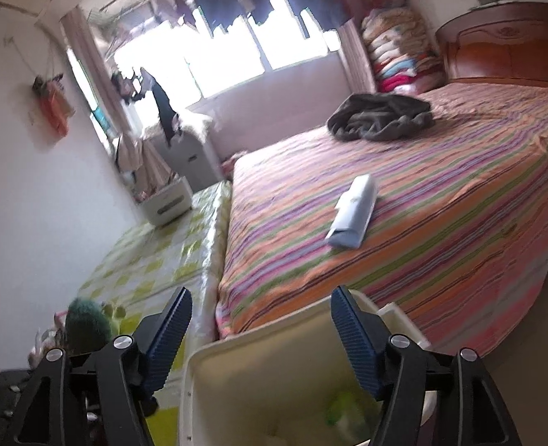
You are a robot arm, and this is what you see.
Operator: The flattened blue-and-white carton is how far from the camera? Answer in cm.
Robot: 34.1 cm
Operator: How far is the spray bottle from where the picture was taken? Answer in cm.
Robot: There isn't a spray bottle in this view.
